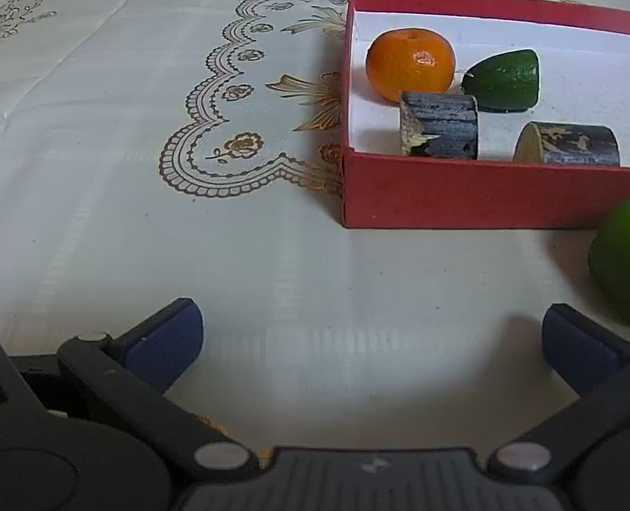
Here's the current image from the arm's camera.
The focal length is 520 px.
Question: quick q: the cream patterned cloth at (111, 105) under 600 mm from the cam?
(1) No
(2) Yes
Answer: 2

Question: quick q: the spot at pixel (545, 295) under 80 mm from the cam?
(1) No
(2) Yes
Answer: 1

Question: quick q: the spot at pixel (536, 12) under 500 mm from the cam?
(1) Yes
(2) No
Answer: 1

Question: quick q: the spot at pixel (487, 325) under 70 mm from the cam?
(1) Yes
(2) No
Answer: 2

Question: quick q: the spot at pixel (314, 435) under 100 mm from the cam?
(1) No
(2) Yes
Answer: 1

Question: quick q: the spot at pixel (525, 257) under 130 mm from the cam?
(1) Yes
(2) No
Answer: 2

